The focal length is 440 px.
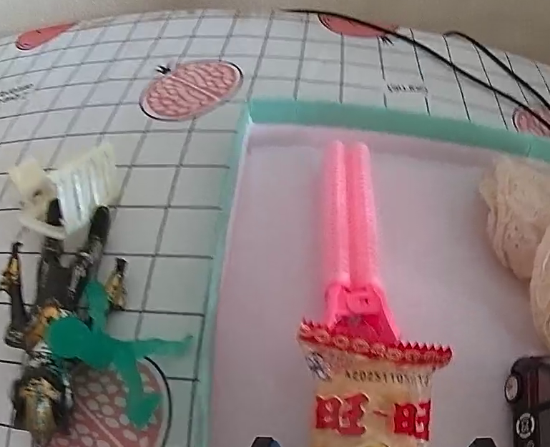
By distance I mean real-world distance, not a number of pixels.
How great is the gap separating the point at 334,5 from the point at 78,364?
0.39m

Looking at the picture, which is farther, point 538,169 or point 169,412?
point 538,169

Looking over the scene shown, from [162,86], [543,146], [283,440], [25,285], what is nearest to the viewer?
[283,440]

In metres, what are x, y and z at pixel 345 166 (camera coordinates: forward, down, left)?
(0.207, -0.027, -0.032)

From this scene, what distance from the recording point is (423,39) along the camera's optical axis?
1.107ft

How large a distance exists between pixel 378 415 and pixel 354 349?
2.5 centimetres

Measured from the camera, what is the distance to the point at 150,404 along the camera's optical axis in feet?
0.50

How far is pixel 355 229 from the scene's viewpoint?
18.2 cm

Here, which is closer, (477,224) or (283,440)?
(283,440)

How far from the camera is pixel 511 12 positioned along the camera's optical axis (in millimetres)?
369

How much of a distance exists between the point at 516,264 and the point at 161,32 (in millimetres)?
318

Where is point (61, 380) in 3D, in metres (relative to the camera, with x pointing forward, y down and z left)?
(0.143, 0.051, 0.082)

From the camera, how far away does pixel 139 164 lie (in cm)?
24.4

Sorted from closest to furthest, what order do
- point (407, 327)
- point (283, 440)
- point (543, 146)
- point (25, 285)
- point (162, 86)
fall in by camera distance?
point (283, 440) < point (407, 327) < point (25, 285) < point (543, 146) < point (162, 86)

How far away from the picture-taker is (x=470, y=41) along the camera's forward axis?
353mm

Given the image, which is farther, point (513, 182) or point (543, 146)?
point (543, 146)

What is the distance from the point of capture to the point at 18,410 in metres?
0.13

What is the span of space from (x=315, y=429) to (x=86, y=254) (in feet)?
0.41

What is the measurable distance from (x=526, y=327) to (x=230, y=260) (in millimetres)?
142

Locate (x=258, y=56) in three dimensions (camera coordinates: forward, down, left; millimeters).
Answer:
(311, -124, 17)

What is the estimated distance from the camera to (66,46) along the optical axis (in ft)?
1.12

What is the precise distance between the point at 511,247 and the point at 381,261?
0.203ft

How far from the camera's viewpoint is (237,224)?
0.694 ft
